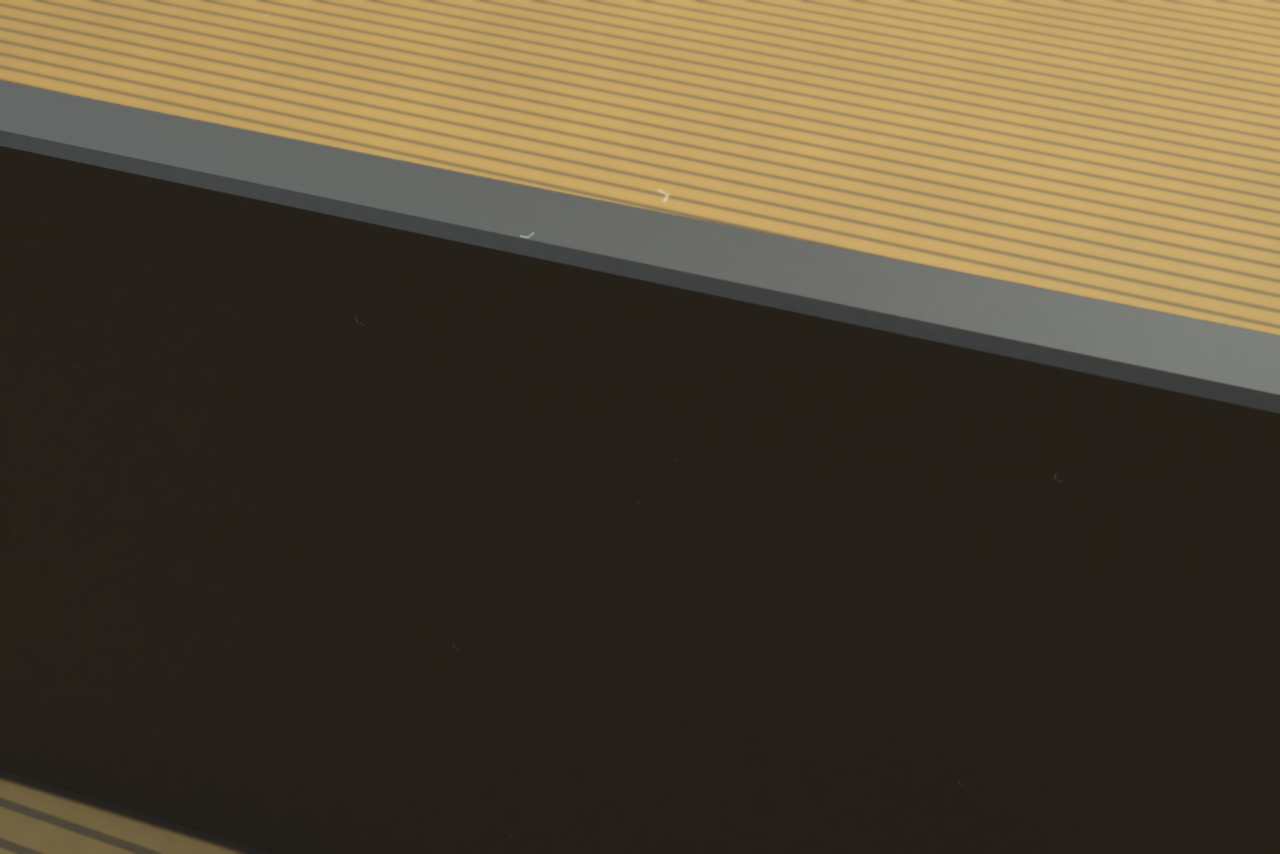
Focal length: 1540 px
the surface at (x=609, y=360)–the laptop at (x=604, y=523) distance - 29 mm
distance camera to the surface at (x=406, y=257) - 138 mm
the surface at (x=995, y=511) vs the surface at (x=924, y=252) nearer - The surface at (x=995, y=511)
